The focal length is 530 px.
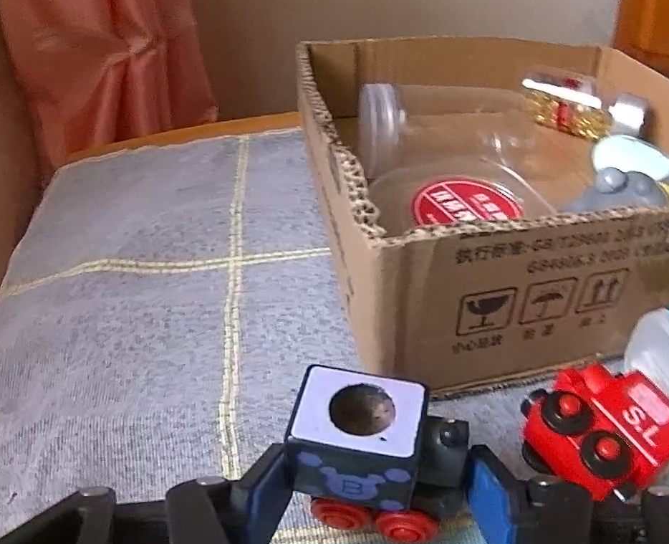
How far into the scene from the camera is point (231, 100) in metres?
0.923

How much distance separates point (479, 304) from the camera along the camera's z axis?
0.170 meters

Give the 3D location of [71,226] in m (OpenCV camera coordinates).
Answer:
(-0.165, -0.032, 0.307)

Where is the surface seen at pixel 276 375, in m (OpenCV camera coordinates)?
(-0.024, 0.042, 0.215)

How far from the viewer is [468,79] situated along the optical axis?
1.229ft

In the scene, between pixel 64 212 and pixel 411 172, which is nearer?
pixel 411 172

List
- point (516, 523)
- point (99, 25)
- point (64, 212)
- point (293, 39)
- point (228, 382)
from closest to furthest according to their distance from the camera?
point (516, 523)
point (228, 382)
point (64, 212)
point (99, 25)
point (293, 39)

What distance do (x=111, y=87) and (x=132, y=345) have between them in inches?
18.15

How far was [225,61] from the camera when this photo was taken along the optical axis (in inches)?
34.42

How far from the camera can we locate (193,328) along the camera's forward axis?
0.774 feet

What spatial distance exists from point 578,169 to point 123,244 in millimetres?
281

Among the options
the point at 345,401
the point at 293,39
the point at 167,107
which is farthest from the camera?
the point at 293,39

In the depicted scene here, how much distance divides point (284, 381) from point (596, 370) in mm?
122

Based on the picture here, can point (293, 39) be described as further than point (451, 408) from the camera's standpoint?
Yes

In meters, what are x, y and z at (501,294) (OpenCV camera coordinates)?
(0.054, 0.007, 0.169)

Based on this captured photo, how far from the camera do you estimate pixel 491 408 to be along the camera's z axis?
0.195 metres

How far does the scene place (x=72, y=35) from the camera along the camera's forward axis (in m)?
0.524

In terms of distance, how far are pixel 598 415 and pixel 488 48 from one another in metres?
0.298

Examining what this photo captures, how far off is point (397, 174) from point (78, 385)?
16.4 centimetres

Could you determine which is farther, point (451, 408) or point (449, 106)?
point (449, 106)

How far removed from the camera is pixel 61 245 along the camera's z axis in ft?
0.953

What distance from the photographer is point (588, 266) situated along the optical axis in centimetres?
16.9
